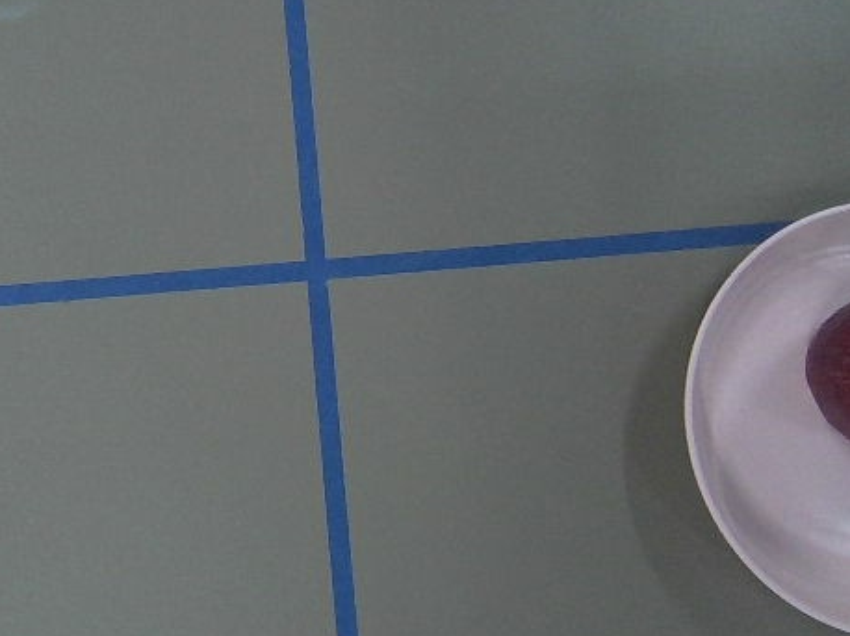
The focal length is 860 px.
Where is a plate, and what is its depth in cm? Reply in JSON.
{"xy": [804, 505], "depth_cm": 40.7}
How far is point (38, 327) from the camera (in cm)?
42.1
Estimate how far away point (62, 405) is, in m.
0.42
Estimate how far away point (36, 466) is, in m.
0.42
